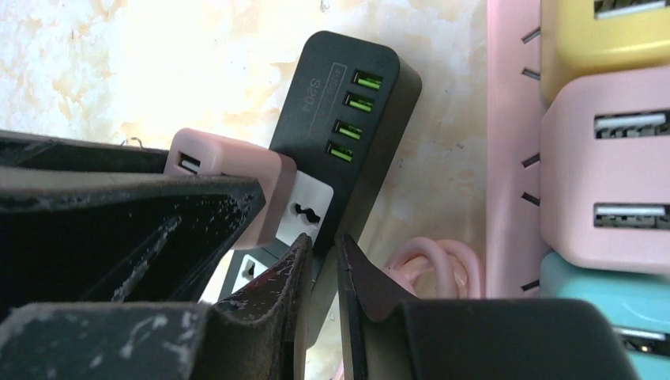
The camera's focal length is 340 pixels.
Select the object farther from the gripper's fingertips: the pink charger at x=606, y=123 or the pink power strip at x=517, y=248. the pink charger
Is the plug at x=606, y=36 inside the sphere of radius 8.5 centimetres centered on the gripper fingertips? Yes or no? no
